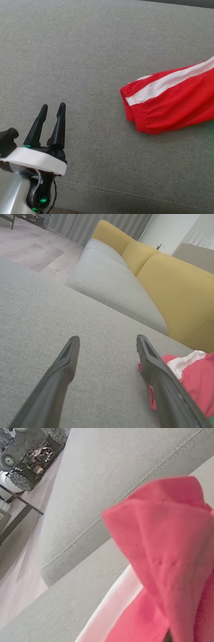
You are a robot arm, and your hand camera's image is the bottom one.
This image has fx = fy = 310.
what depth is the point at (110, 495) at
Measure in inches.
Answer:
21.0 in
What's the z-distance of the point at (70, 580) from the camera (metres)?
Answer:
0.373 m
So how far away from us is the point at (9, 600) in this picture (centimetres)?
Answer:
191.6 cm
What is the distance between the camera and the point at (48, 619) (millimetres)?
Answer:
345 mm
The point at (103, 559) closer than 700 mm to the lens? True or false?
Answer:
true
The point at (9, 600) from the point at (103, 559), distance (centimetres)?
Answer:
170.7 cm
